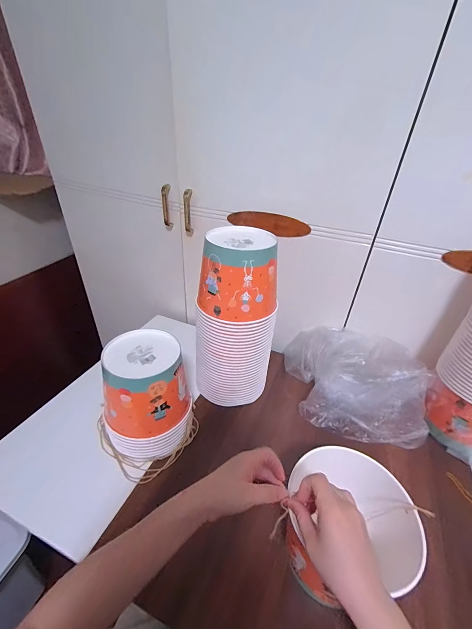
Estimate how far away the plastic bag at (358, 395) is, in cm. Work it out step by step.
Edge pixels: (287, 372), (430, 372)
Physical size ~ 31.3 cm
Apparent size = 430 - 287 = 143 px
Focal length ~ 290 px
Depth = focal length * physical size / apparent size = 290 * 31.3 / 143 = 63.5 cm
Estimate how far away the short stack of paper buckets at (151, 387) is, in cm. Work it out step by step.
Edge pixels: (145, 328), (145, 461)
Physical size ~ 24.4 cm
Apparent size = 461 - 328 = 133 px
Depth = focal length * physical size / apparent size = 290 * 24.4 / 133 = 53.2 cm
